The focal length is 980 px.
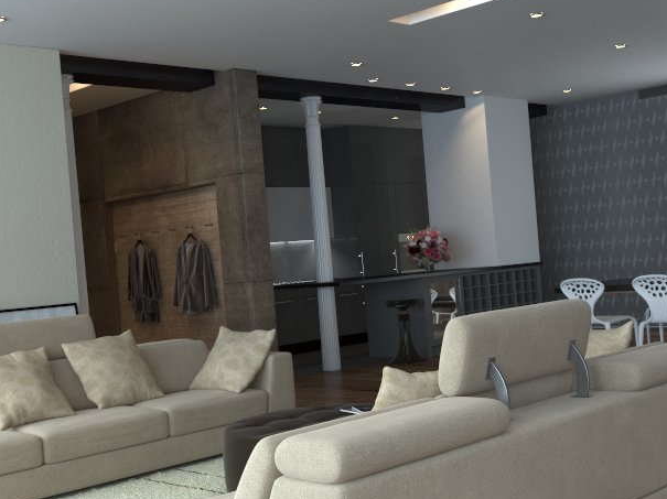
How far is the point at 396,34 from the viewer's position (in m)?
8.19

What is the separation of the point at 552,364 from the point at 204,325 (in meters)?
6.53

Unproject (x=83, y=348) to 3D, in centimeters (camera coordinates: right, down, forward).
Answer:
(-151, 60, 588)

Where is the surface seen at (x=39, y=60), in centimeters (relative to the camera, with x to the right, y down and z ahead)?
(-229, -148, 764)

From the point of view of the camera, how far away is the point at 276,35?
25.9 feet

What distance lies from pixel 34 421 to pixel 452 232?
7.56 meters

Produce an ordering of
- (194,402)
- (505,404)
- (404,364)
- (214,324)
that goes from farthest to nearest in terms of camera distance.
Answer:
1. (404,364)
2. (214,324)
3. (194,402)
4. (505,404)

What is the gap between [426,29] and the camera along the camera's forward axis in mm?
8069

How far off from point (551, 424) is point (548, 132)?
10593 millimetres

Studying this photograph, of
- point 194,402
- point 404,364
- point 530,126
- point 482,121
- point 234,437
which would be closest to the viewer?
point 234,437

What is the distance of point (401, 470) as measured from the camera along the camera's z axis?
2613 mm

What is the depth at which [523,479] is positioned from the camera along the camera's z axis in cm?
299

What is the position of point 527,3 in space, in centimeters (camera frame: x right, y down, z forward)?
(148, -188, 750)

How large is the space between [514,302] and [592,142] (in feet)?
8.08

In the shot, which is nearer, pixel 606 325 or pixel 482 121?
pixel 606 325

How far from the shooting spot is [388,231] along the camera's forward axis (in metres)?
13.8

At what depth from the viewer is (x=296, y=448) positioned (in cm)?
257

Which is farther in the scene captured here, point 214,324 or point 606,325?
point 214,324

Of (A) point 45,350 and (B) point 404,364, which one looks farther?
(B) point 404,364

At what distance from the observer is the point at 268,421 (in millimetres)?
5036

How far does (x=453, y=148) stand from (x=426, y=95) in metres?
0.96

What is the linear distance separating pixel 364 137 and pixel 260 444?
36.5 feet

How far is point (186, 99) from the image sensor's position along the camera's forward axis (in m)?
9.55
